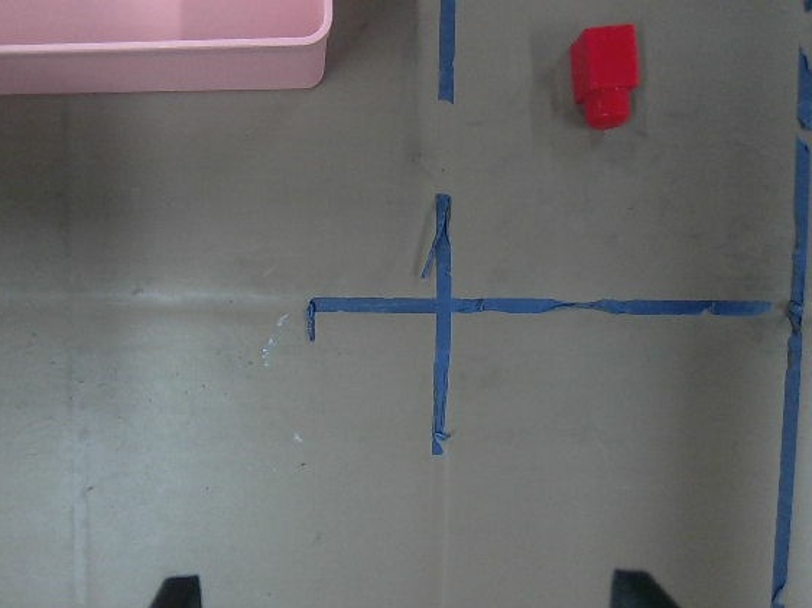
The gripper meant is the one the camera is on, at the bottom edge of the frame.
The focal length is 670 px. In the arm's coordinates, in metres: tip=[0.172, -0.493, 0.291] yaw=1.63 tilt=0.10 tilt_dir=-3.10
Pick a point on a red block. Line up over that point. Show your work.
Red block: at (604, 72)
Going straight down, the gripper lands at: (374, 433)
Error right in the picture ≈ 0.142 m
Error up in the picture ≈ 0.223 m
Picture right, in the arm's axes = (cos(yaw), sin(yaw)) = (cos(1.63), sin(1.63)) = (-0.059, 0.998)
Picture up, in the arm's axes = (-sin(yaw), cos(yaw)) = (-0.998, -0.059)
Move = error right × picture right + error up × picture up = 0.142 × (-0.059, 0.998) + 0.223 × (-0.998, -0.059) = (-0.231, 0.129) m
Target = tip + move = (0.172, -0.493) + (-0.231, 0.129) = (-0.059, -0.364) m
Length of the move = √((-0.231)² + 0.129²) = 0.265 m
Lined up to begin with (within 0.02 m)? 0.265 ≥ 0.02, so no
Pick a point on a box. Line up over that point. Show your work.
Box: at (104, 67)
Going straight down, the gripper lands at: (374, 433)
Error right in the picture ≈ -0.147 m
Error up in the picture ≈ 0.217 m
Picture right, in the arm's axes = (cos(yaw), sin(yaw)) = (cos(1.63), sin(1.63)) = (-0.059, 0.998)
Picture up, in the arm's axes = (-sin(yaw), cos(yaw)) = (-0.998, -0.059)
Move = error right × picture right + error up × picture up = -0.147 × (-0.059, 0.998) + 0.217 × (-0.998, -0.059) = (-0.208, -0.160) m
Target = tip + move = (0.172, -0.493) + (-0.208, -0.160) = (-0.036, -0.653) m
Length of the move = √((-0.208)² + (-0.160)²) = 0.262 m
Lined up to begin with (within 0.02 m)? 0.262 ≥ 0.02, so no
